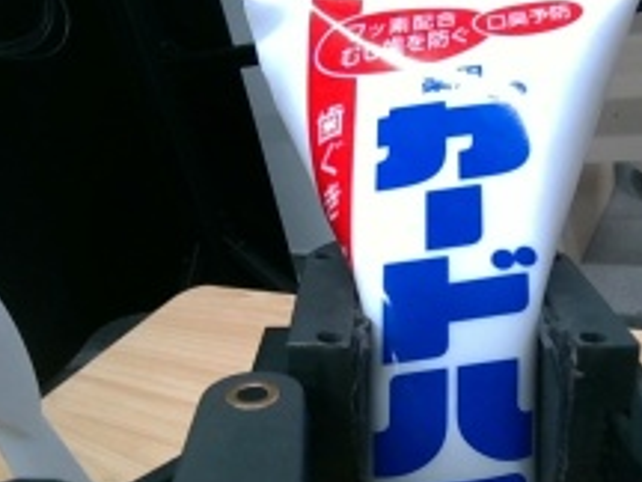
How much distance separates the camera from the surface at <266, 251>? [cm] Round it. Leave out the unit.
156
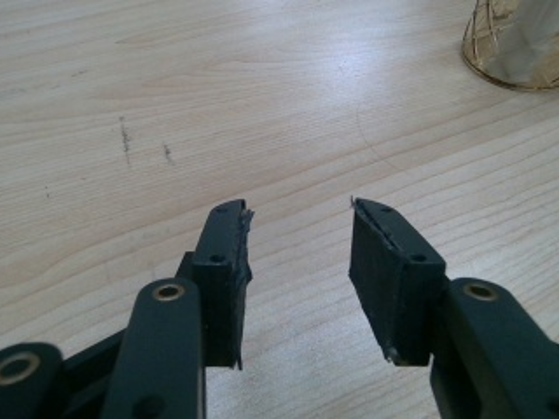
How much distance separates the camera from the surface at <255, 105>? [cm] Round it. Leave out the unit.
23
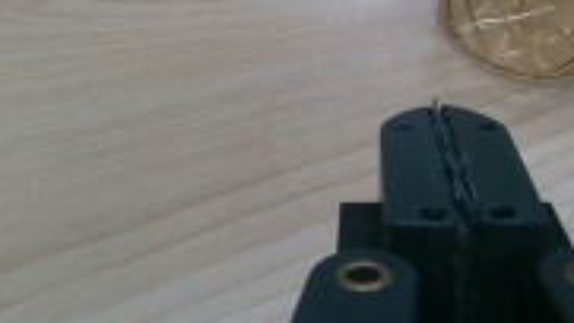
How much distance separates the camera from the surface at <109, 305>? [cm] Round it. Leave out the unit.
20
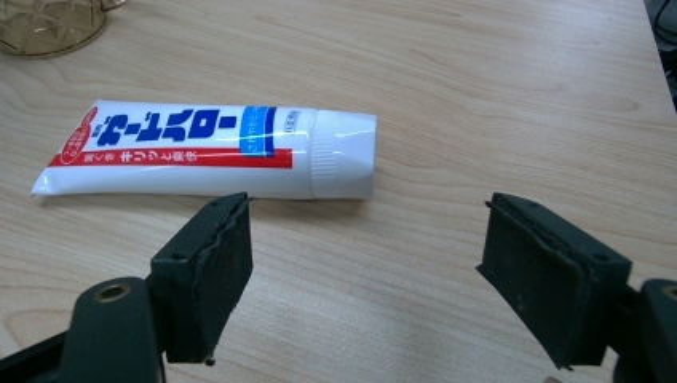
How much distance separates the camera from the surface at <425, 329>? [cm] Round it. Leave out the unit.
13
